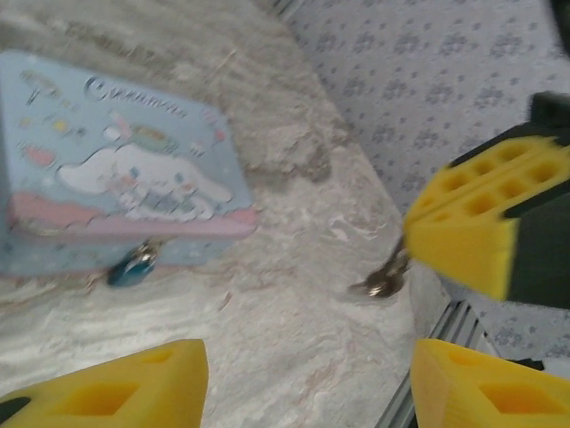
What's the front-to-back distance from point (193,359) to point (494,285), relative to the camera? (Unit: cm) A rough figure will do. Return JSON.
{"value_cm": 4}

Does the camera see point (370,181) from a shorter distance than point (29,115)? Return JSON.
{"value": false}

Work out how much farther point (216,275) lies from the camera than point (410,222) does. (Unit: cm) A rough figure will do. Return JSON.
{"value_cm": 25}

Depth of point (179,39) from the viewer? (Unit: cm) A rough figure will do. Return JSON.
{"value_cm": 52}

